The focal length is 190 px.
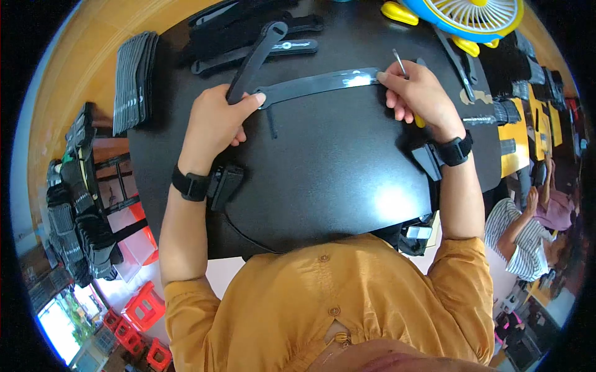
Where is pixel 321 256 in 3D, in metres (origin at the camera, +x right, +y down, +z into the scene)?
(0.028, 0.092, 0.256)

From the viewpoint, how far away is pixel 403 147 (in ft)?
0.869

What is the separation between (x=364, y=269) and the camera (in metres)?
0.224

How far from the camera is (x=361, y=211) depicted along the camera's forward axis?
0.287 m

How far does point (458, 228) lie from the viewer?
0.769ft

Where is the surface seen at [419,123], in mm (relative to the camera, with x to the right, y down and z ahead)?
(182, -106, 243)

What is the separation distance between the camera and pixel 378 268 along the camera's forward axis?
9.17 inches

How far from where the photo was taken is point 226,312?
0.200m

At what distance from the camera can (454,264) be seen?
0.207m

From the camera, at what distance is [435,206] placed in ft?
0.901

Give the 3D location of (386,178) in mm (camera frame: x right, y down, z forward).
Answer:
(130, -20, 275)

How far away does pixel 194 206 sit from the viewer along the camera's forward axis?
23.1cm
